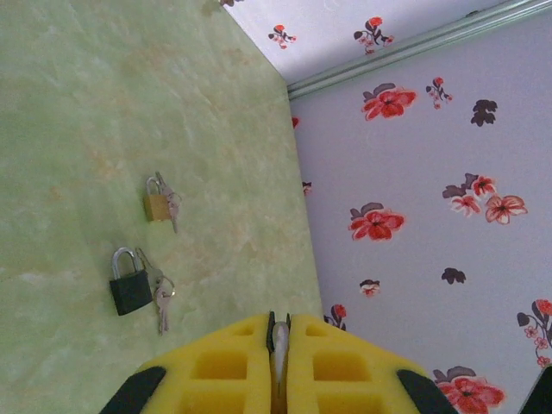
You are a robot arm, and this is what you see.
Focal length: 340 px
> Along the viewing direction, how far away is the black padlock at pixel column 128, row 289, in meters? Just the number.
0.264
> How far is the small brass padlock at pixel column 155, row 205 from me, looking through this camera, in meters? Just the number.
0.315
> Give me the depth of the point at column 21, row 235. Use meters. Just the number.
0.213
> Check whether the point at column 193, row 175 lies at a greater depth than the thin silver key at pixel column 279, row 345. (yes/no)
yes
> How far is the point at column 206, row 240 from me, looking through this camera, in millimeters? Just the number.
391
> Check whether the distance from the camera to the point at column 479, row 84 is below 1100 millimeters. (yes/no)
yes
